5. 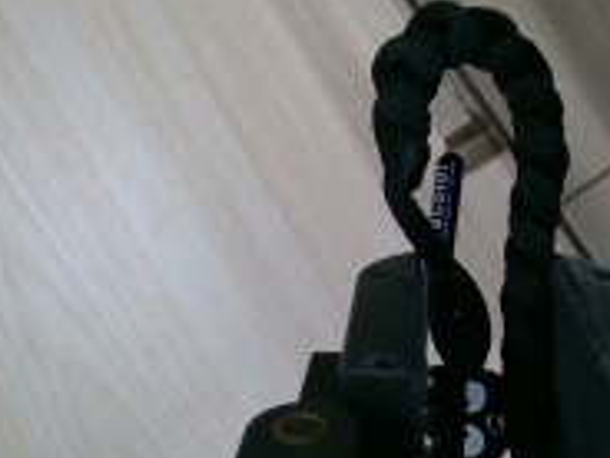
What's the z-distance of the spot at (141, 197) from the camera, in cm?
Approximately 23.2 cm
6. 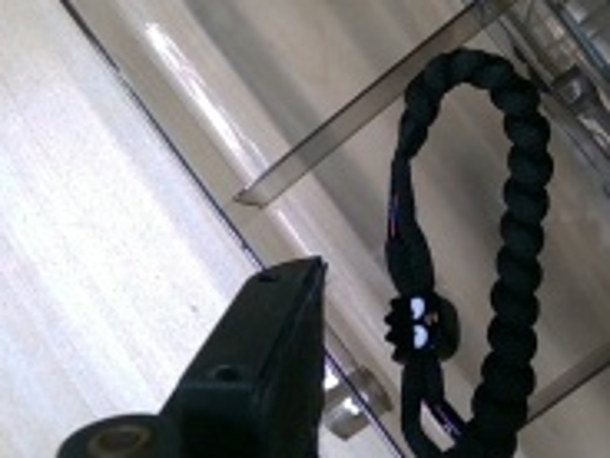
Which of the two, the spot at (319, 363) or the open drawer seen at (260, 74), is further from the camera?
The open drawer seen at (260, 74)
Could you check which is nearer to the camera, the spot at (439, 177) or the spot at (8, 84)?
The spot at (439, 177)
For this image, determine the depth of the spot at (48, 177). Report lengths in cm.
Approximately 21.8 cm
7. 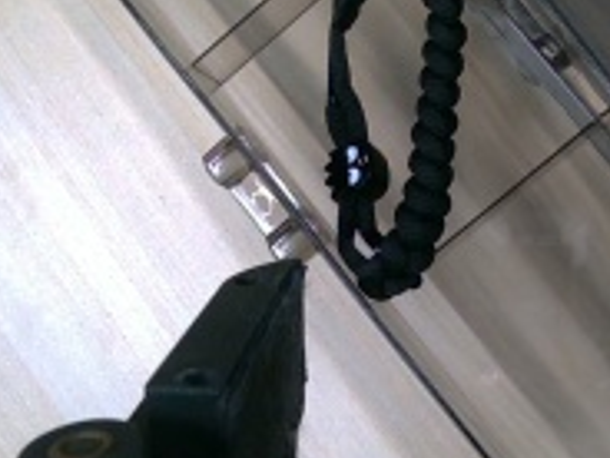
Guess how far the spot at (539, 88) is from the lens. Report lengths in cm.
Approximately 20.9 cm
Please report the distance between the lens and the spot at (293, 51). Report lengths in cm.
Approximately 22.6 cm
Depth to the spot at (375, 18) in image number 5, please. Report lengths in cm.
Approximately 22.7 cm
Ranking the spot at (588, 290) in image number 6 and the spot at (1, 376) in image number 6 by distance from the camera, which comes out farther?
The spot at (1, 376) in image number 6
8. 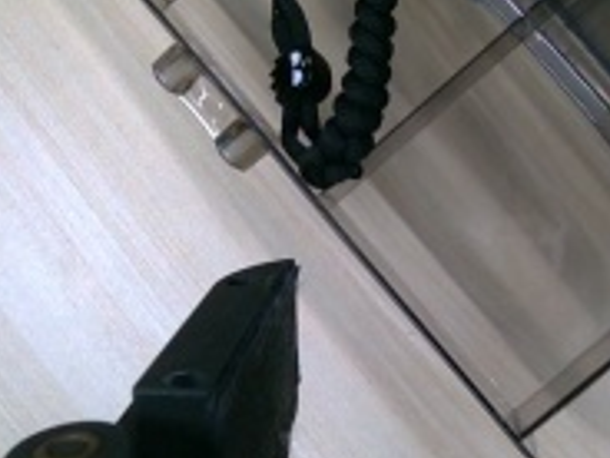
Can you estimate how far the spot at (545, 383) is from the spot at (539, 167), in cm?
Approximately 6.5 cm
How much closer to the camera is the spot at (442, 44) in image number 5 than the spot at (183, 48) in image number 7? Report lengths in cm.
15.4 cm
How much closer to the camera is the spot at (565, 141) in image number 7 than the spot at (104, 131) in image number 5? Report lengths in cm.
3.1 cm
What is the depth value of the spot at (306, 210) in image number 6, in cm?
Approximately 20.0 cm
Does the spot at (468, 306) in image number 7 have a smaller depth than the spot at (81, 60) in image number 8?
Yes
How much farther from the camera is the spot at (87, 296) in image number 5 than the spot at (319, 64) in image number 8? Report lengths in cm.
5.2 cm
